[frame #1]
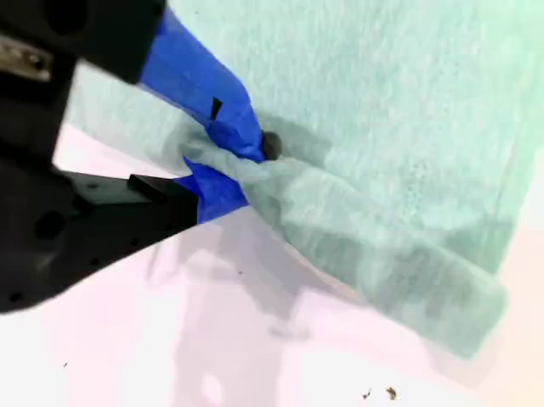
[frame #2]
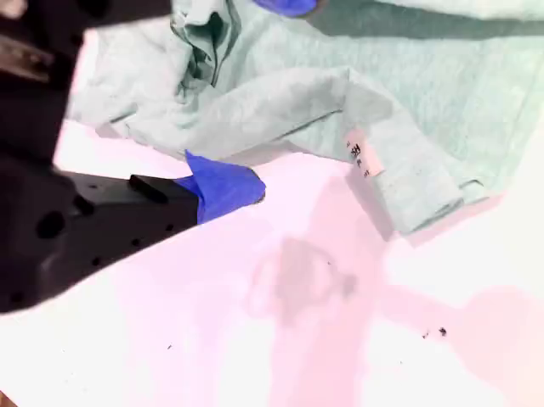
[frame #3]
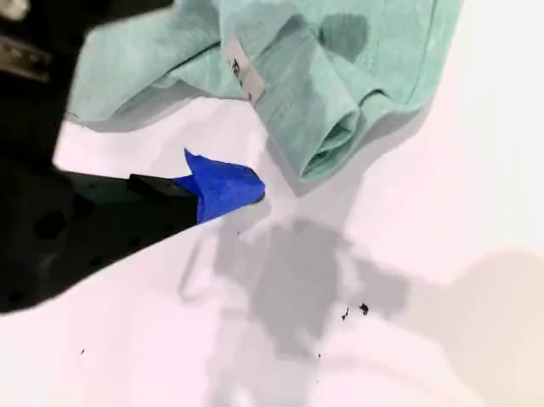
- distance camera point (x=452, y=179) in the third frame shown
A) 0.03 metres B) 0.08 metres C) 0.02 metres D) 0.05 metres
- B) 0.08 metres
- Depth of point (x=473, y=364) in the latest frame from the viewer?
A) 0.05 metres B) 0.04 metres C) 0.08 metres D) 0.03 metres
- C) 0.08 metres
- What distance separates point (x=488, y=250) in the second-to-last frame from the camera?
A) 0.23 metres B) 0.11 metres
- B) 0.11 metres
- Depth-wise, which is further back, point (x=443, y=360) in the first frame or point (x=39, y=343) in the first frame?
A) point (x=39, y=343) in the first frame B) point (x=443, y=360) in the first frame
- A) point (x=39, y=343) in the first frame
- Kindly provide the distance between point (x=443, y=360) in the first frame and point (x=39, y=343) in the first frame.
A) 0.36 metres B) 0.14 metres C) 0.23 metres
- C) 0.23 metres
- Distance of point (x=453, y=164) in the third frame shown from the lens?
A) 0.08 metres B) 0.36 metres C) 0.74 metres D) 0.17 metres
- A) 0.08 metres
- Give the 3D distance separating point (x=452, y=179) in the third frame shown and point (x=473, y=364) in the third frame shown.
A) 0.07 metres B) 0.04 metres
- B) 0.04 metres
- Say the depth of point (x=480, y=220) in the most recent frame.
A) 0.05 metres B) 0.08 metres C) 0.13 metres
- B) 0.08 metres
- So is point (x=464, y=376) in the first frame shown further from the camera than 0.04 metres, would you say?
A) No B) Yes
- B) Yes
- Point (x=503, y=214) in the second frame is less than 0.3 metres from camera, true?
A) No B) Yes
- B) Yes
